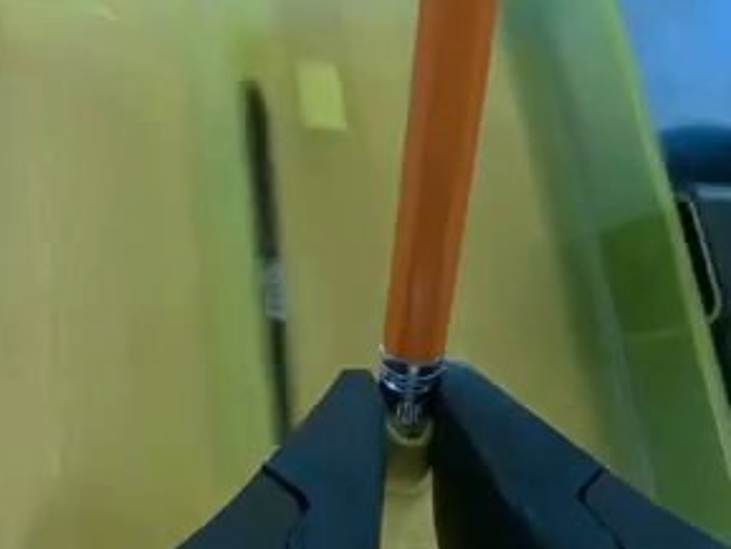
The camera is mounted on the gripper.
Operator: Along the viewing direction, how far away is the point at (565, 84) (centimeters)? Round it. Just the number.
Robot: 29
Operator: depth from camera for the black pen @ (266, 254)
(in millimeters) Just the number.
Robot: 240
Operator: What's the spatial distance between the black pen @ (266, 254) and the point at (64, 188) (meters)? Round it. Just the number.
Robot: 0.06
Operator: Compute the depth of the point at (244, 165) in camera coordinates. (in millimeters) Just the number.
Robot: 246
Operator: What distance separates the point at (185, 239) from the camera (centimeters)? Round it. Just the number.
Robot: 23
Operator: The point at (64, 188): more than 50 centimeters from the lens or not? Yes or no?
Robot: No.
